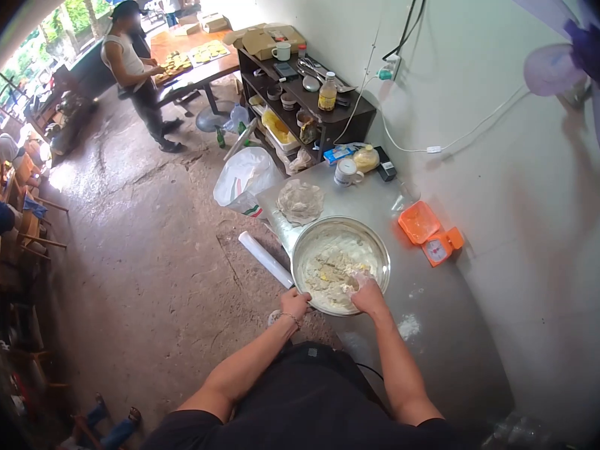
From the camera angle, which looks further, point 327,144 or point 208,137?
point 208,137

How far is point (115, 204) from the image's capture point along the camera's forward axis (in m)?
1.736

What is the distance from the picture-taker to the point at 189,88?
1.537m

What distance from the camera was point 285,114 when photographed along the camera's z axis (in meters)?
1.178

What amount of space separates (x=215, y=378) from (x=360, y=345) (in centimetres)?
57.1

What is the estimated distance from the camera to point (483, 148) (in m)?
0.502

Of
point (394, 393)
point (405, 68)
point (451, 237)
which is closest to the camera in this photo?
point (394, 393)

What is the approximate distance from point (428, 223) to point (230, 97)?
88.86 inches

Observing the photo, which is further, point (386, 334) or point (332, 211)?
point (332, 211)

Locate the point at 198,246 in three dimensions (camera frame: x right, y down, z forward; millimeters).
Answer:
(-763, 158, 1615)

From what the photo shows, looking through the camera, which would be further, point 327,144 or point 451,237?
point 327,144

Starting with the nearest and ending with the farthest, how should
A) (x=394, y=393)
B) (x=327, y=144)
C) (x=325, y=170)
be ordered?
(x=394, y=393) < (x=327, y=144) < (x=325, y=170)

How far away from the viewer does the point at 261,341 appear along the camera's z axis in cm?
48.0

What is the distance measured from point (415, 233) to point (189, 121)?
2.346 metres

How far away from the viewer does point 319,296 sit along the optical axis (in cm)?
75.2

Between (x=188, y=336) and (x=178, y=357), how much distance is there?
20.0 centimetres

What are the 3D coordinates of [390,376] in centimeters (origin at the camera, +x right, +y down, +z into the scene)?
(20.2, 34.6, 41.3)

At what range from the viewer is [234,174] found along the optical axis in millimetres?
1146

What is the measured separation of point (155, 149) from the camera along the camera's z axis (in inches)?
81.36

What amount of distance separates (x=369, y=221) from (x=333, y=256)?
25.6 cm

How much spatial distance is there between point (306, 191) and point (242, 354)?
0.659m

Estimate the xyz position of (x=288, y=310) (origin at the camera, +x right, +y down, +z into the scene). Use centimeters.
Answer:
(-3.1, 21.7, 55.6)

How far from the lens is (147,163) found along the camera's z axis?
1939 mm
